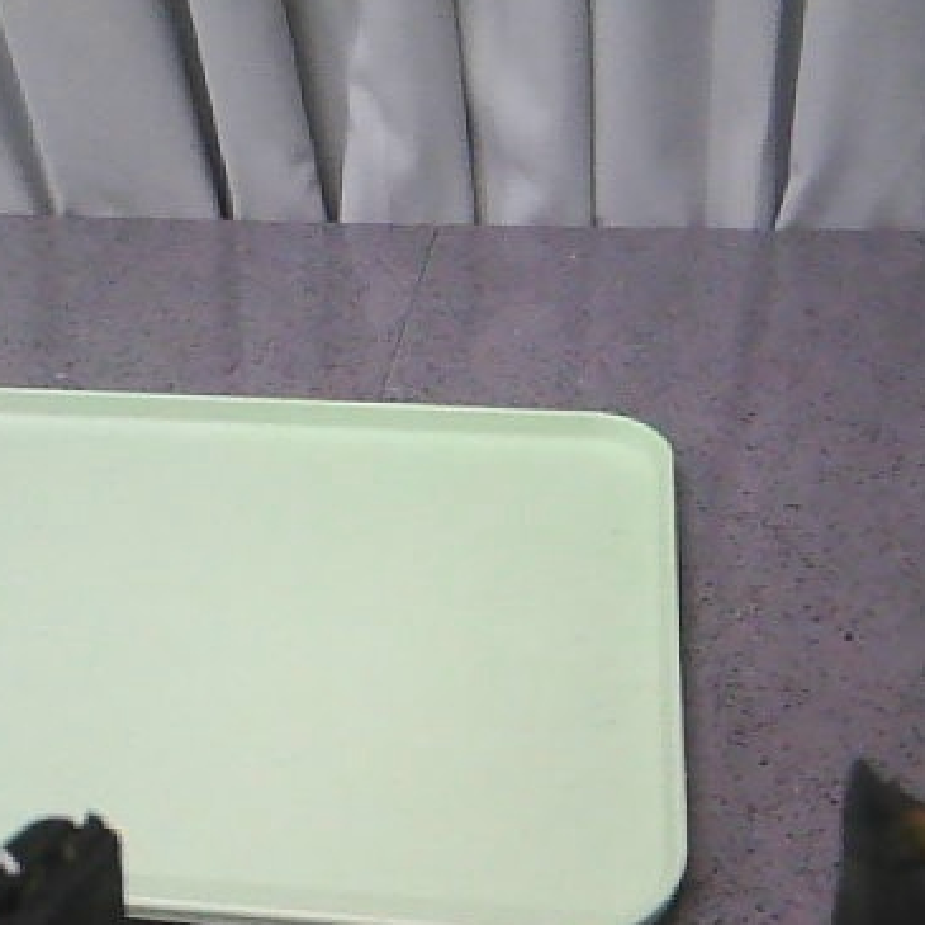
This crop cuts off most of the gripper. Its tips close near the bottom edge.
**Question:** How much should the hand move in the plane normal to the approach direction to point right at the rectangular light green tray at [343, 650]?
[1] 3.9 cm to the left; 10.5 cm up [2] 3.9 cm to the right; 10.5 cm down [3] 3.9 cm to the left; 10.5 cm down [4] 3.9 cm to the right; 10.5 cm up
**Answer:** [3]

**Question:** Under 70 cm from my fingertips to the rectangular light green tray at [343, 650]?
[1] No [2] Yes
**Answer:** [2]

